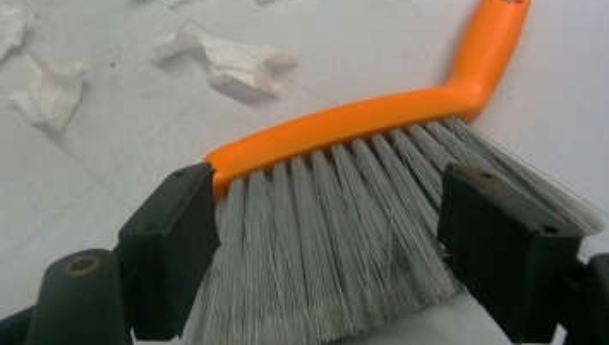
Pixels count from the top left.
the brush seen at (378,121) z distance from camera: 144 millimetres
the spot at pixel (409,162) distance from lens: 139 millimetres
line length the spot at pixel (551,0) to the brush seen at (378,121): 154 millimetres
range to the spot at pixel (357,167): 139 millimetres
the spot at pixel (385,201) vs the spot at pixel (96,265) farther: The spot at pixel (385,201)
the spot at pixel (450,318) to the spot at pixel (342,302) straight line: 40 millimetres
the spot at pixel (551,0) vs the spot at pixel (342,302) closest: The spot at pixel (342,302)
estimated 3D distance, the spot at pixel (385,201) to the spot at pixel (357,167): 17 millimetres
